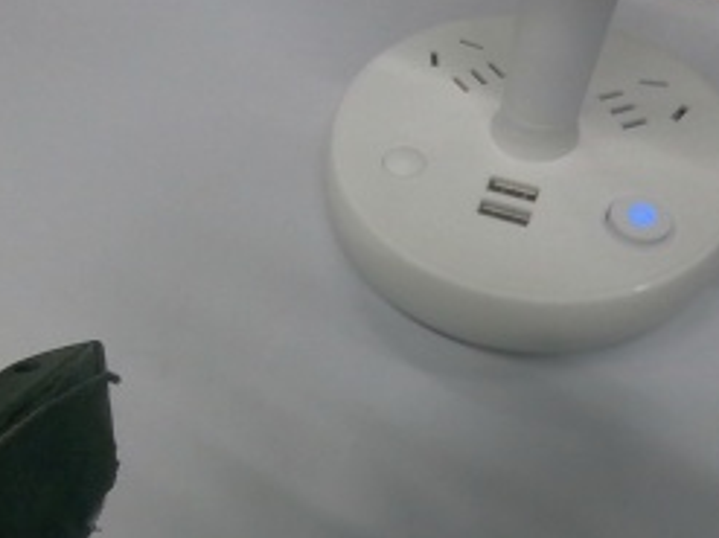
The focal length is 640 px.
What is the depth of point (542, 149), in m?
0.168
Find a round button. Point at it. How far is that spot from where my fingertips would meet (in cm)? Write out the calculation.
Where the fingertips would meet: at (404, 368), depth ≈ 11.2 cm
Round button: at (638, 222), depth ≈ 15.8 cm
Ahead = object depth − fingertip depth = 15.8 − 11.2 = 4.6 cm
Right of the fingertips ≈ 6.2 cm
Down from the fingertips ≈ -3.4 cm
Straight-line distance = √(ahead² + right² + down²) = √(4.6² + 6.2² + (-3.4)²) = 8.4 cm
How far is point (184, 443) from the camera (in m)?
0.167
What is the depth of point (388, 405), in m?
0.170
